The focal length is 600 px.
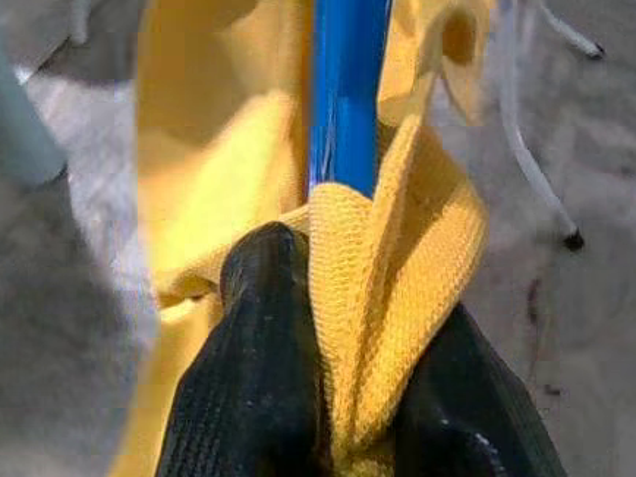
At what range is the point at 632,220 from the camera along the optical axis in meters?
0.989

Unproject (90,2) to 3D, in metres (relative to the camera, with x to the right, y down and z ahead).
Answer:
(-0.411, -0.425, 1.037)

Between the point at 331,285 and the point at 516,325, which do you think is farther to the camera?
the point at 516,325

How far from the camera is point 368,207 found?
0.226ft

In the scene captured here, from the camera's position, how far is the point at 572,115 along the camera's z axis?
3.572ft

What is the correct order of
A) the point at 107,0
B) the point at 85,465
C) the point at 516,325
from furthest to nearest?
the point at 107,0 → the point at 516,325 → the point at 85,465

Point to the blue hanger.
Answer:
[355, 38]

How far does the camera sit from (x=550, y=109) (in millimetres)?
1086

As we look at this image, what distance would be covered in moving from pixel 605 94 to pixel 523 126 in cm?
20.5

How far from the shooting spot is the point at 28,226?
2.711 ft

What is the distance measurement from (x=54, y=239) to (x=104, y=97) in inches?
10.28

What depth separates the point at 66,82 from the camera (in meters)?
0.944

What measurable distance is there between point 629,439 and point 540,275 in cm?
24.8

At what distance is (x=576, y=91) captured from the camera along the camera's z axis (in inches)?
44.18

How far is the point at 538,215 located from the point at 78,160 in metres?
0.724

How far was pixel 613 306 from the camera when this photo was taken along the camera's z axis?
908mm

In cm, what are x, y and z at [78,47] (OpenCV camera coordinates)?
(-40.9, -32.5, 98.2)

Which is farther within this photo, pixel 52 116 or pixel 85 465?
pixel 52 116
